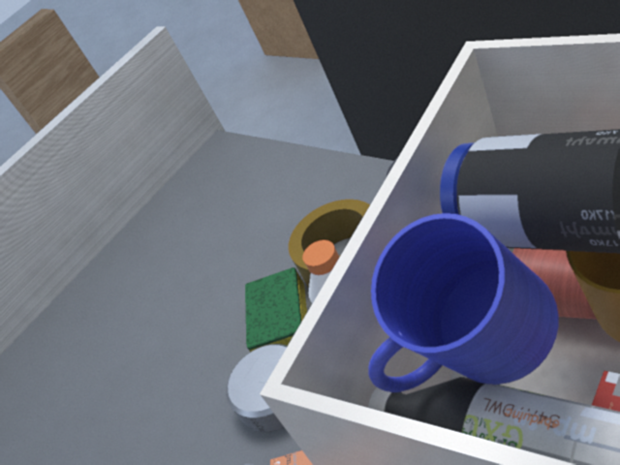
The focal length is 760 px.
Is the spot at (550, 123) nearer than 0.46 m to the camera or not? nope
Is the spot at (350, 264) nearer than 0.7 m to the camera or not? yep
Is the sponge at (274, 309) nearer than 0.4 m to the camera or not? nope
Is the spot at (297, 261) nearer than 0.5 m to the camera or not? nope
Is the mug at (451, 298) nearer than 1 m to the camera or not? yep
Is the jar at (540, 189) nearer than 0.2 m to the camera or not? nope
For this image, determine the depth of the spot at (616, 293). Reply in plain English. From the viewpoint of this photo, the spot at (616, 293) is 0.527 m away.
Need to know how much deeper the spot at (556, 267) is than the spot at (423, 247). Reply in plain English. The depth gap between the spot at (423, 247) and the farther spot at (556, 267) is 0.171 m.
